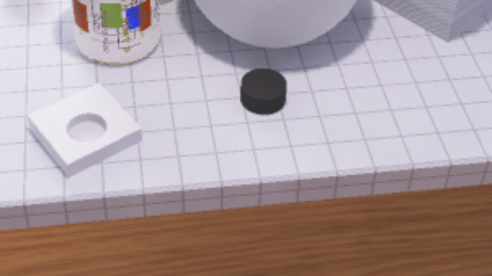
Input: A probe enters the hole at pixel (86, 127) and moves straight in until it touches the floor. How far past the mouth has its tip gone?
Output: 1 centimetre
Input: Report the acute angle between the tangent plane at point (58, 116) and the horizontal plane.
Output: 1°
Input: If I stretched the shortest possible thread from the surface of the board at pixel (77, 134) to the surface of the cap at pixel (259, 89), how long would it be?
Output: 9 centimetres
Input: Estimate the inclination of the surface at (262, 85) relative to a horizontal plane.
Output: 0°
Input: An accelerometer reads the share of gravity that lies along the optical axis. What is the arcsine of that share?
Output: 46°
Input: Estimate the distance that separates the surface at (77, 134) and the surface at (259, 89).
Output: 15 centimetres
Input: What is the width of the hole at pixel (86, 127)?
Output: 3 centimetres
